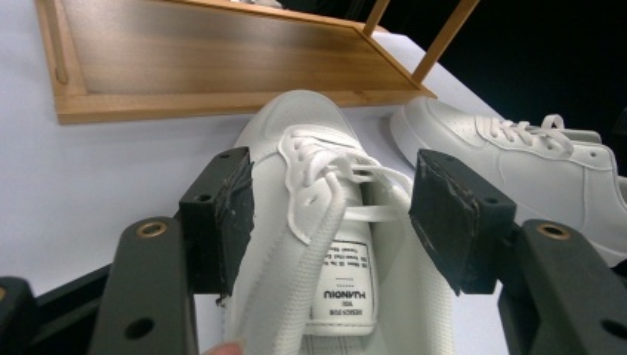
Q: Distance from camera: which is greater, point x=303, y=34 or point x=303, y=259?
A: Point x=303, y=34
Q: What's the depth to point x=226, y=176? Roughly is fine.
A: 9 centimeters
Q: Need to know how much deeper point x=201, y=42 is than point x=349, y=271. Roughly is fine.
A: 19 centimeters
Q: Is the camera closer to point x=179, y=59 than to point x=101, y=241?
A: No
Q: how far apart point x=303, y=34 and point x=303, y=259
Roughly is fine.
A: 43 centimeters
